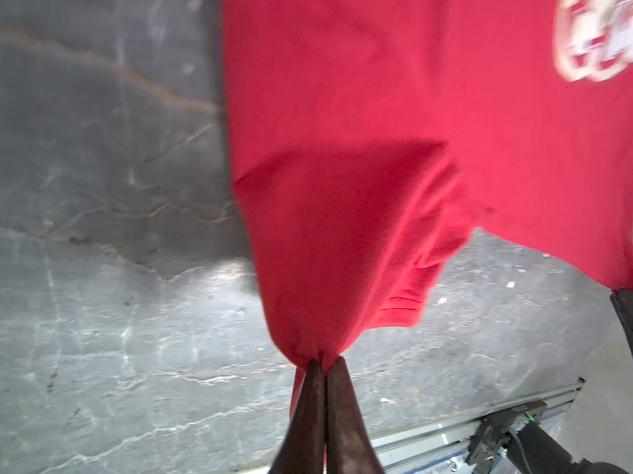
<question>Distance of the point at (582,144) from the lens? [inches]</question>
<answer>8.3</answer>
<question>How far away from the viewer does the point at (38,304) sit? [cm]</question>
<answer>9.8</answer>
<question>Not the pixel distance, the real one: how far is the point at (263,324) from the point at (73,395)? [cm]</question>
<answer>7.8</answer>
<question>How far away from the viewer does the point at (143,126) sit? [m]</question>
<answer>0.092</answer>
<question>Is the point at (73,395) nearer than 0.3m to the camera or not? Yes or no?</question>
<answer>yes</answer>
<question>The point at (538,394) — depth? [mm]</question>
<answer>424</answer>
